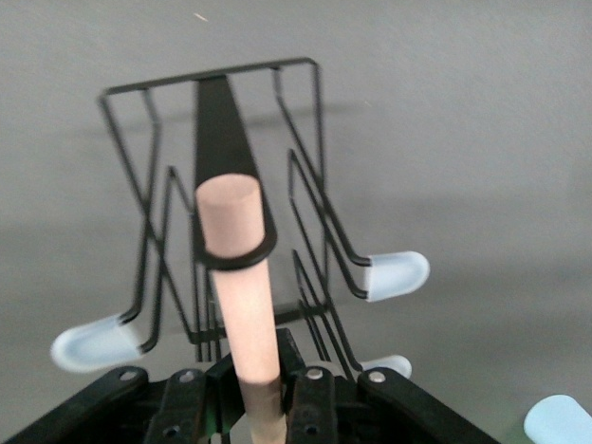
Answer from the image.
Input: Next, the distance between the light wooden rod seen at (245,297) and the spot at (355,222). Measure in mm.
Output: 293 millimetres
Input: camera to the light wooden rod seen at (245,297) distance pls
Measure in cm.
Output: 8.9 centimetres
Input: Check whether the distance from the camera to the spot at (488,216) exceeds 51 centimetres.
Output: Nope
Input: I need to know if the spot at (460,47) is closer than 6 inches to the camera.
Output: Nope
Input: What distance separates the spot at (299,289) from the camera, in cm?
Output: 38.3 centimetres
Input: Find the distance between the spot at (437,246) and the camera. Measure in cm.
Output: 38.9 centimetres
